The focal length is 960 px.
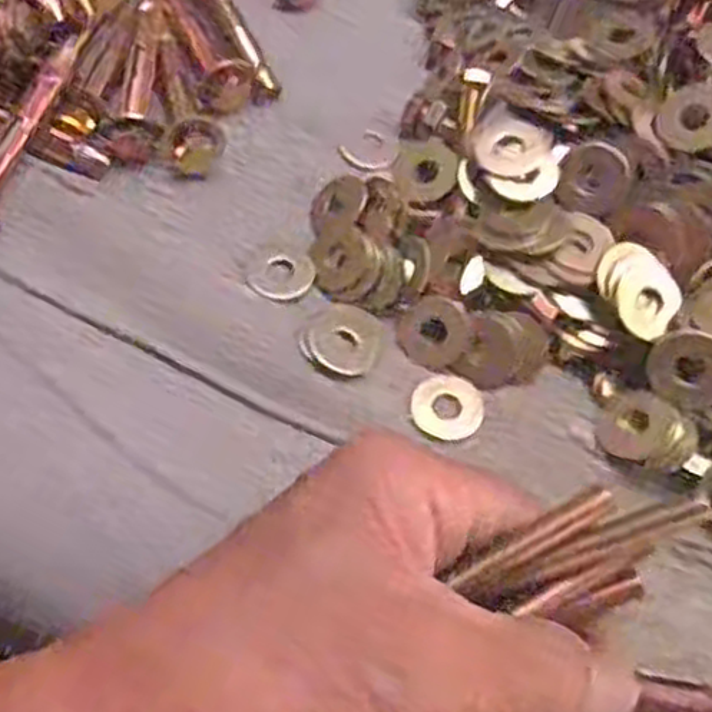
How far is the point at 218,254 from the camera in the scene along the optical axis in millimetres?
295

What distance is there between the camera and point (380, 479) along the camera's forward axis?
0.684 feet

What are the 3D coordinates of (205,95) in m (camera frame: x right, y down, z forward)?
(-0.050, -0.087, 0.310)

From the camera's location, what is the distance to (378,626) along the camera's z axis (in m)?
0.193

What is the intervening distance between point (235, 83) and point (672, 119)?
0.452 feet

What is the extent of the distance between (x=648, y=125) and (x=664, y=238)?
34 millimetres

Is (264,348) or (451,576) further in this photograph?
(264,348)

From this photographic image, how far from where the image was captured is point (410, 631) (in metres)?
0.193

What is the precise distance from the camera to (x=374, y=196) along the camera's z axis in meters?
0.300

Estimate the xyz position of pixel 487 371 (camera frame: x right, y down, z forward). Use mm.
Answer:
(38, 4, 286)

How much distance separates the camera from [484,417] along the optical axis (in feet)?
0.929

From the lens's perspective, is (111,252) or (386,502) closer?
(386,502)

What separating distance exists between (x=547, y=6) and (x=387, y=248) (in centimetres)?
10.8

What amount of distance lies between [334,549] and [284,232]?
13.0 cm

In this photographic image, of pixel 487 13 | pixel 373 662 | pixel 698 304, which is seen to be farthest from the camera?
pixel 487 13

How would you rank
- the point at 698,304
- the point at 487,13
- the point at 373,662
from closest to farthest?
1. the point at 373,662
2. the point at 698,304
3. the point at 487,13

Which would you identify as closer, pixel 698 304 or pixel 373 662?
pixel 373 662

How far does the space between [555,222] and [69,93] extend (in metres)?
0.157

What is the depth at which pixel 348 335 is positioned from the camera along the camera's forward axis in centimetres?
28.7

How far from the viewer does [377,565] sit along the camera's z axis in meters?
0.199

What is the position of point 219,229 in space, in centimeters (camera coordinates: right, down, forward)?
(-4.3, -4.0, 29.9)

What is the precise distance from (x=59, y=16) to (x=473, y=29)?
0.464 ft

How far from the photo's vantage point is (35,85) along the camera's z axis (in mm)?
287
